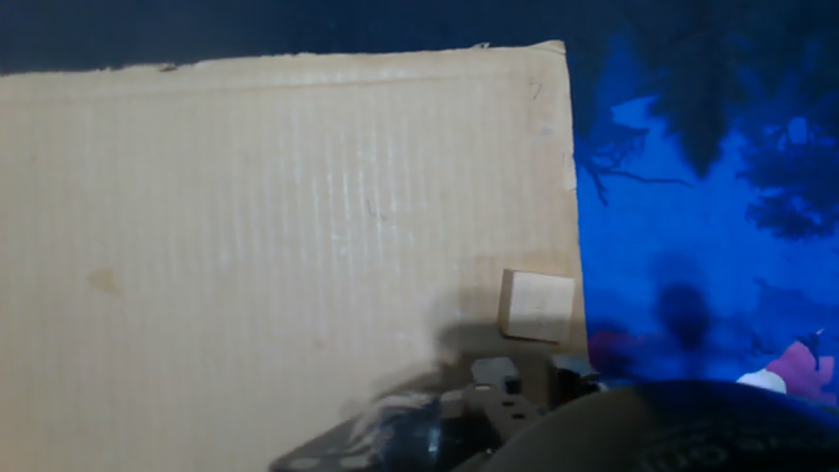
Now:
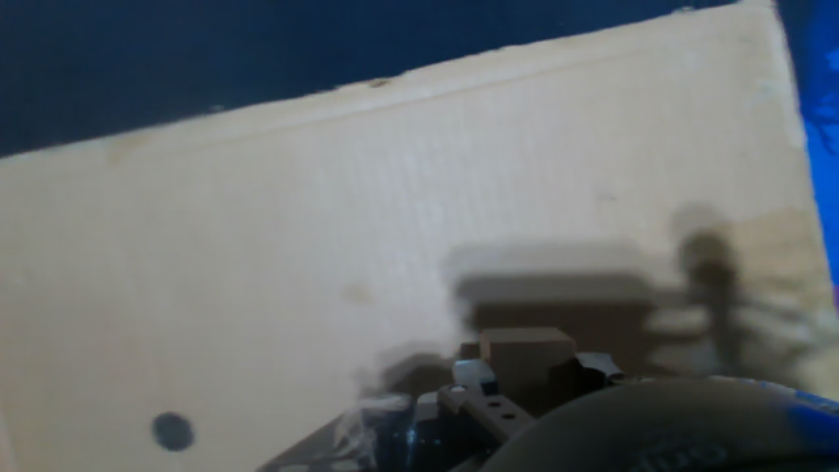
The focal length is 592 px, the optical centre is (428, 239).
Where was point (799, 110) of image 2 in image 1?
[572, 155]
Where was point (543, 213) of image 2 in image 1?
[318, 222]
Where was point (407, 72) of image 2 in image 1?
[200, 62]
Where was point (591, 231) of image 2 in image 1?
[363, 246]
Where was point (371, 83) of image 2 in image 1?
[160, 67]
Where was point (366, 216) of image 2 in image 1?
[134, 201]
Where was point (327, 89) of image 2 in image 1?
[112, 67]
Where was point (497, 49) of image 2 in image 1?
[295, 54]
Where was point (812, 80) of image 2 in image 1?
[592, 131]
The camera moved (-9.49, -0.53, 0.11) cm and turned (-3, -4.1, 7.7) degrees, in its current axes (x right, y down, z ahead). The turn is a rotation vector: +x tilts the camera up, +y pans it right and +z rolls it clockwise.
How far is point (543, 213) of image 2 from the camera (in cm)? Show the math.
Match in image 1: (318, 222)
Lens distortion: small
Without the rotation = (318, 222) rotated by (3, 4.1, -7.7) degrees = (358, 203)
Shift in x = 358 - 543 = -185 px
Pixels from centre = 358 - 428 = -70 px
Depth = (focal length × move right - pixels from centre × move ahead) / shift = (592 × (-9.49) - (-70) × 0.11) / (-185) = (-5618.08 - (-7.7)) / (-185) = -5610.38 / (-185) = 30.3 cm
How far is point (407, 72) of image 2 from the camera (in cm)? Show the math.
Match in image 1: (200, 62)
Lens distortion: small
Without the rotation = (200, 62) rotated by (3, 4.1, -7.7) degrees = (221, 62)
Shift in x = 221 - 407 = -186 px
Pixels from centre = 221 - 428 = -207 px
Depth = (focal length × move right - pixels from centre × move ahead) / shift = (592 × (-9.49) - (-207) × 0.11) / (-186) = (-5618.08 - (-22.77)) / (-186) = -5595.31 / (-186) = 30.1 cm
